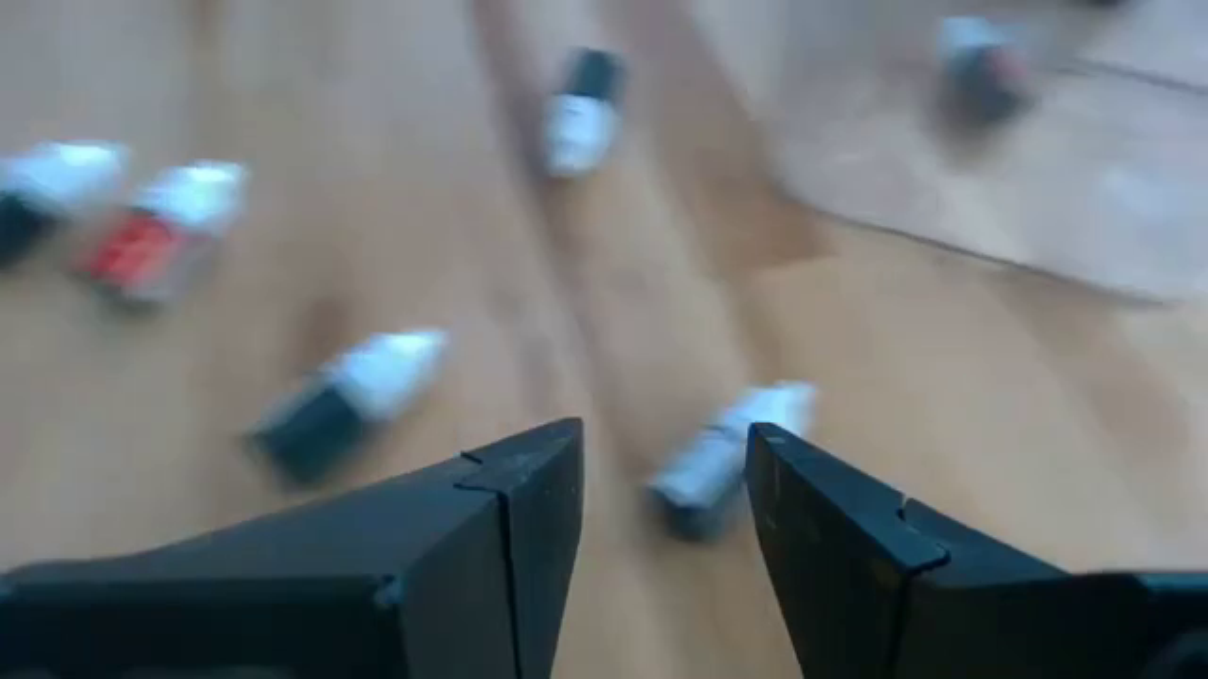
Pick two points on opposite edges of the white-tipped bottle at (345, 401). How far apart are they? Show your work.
Physical span ≈ 4.7 cm
Edge pixels: (274, 460), (434, 330)
Span in pixels = √((434 − 274)² + (460 − 330)²) = 206 px
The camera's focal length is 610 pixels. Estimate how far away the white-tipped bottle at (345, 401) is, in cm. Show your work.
Depth = focal length × physical span ÷ span in pixels = 610 × 4.7 ÷ 206 = 13.9 cm
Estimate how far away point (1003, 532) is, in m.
0.15
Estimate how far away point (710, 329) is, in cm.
17.7
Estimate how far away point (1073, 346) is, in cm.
18.2
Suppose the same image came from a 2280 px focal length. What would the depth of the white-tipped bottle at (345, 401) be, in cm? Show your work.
Depth = focal length × physical span ÷ span in pixels = 2280 × 4.7 ÷ 206 = 52.0 cm
